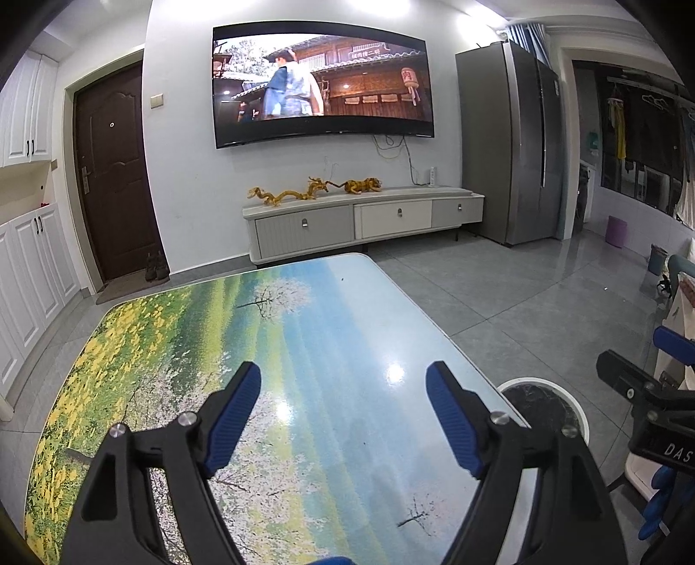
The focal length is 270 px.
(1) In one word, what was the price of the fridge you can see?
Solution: Unknown
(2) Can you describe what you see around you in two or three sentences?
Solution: I'm in a home with a grey tiled floor, facing a table covered with a colourful print of blossoming trees and yellow flowers. Beyond it, a TV hangs on a white wall above a low cabinet with a golden dragon-like ornament, with a dark brown door to the left and a tall grey fridge to the right. Black and blue gripper parts show at the bottom and right edges of the view.
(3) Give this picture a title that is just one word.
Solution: Home
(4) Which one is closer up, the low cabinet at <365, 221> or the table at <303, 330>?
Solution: table
